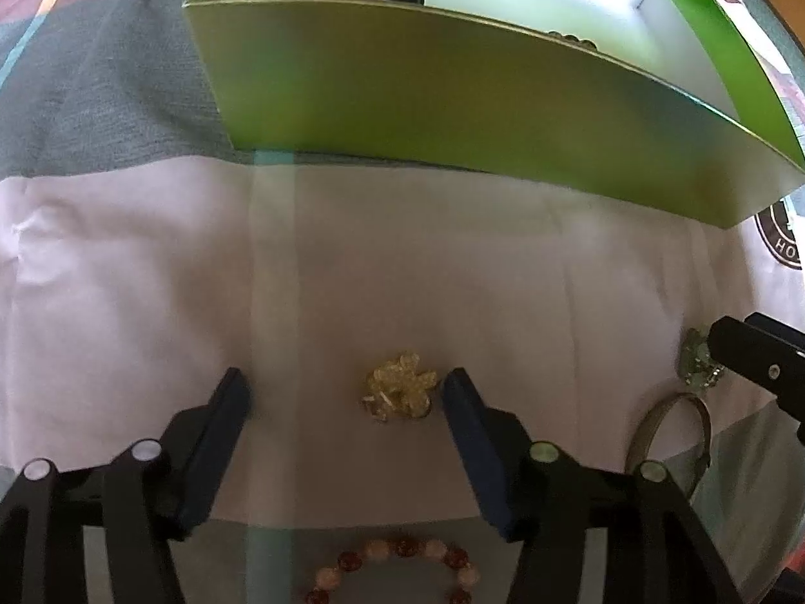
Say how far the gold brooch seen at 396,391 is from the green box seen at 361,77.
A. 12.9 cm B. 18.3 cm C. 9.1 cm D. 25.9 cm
C

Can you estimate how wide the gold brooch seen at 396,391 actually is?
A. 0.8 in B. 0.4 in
A

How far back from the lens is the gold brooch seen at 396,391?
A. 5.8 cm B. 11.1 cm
B

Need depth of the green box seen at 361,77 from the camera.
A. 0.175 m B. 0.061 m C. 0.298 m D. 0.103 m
D

